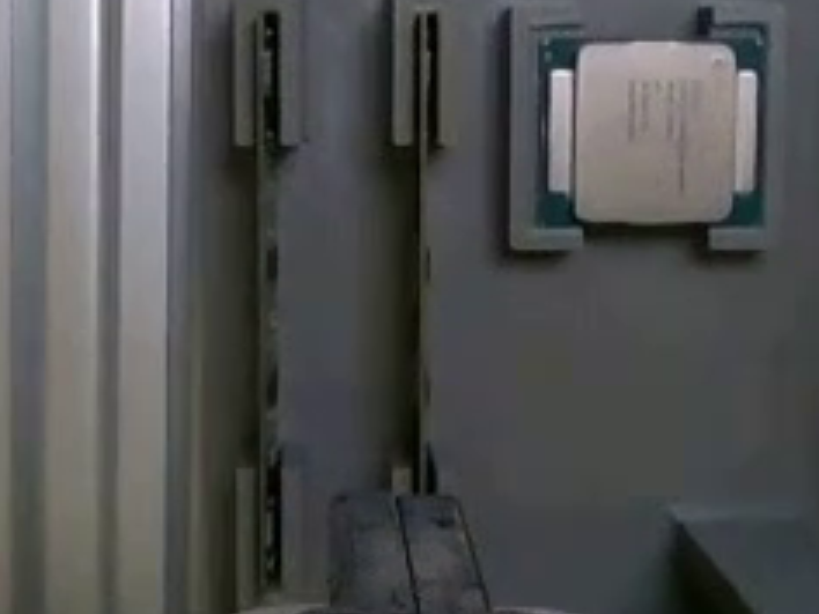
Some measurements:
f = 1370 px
Input: Which side should I shove the processor chip at pixel 654,102 from, left or right, so it slides out of the frame across the closer side edge?
[1] right [2] left
Output: 2
Input: To get the processor chip at pixel 654,102 out of the picture by the longest sideways route, do I slide it right or left?
[1] left [2] right
Output: 1
